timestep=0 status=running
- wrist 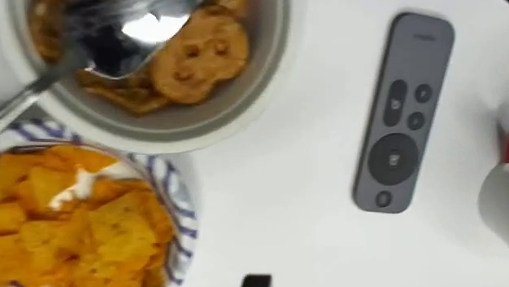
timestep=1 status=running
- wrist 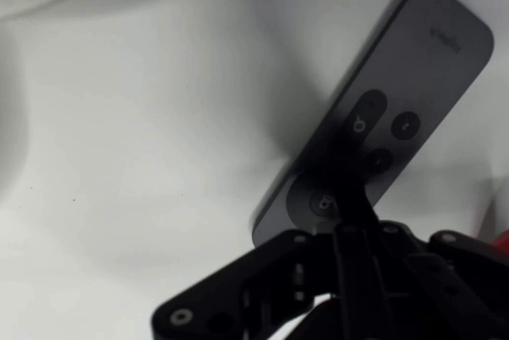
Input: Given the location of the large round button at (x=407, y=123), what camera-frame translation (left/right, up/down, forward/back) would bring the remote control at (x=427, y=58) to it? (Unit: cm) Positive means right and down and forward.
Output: [-0.4, +2.6, +1.2]
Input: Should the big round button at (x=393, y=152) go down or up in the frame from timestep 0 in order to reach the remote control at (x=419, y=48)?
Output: up
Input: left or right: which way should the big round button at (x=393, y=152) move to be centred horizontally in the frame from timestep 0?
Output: left
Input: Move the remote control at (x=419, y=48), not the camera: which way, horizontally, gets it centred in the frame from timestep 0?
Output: left
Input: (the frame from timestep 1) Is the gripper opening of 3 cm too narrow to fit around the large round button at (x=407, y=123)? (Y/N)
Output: N
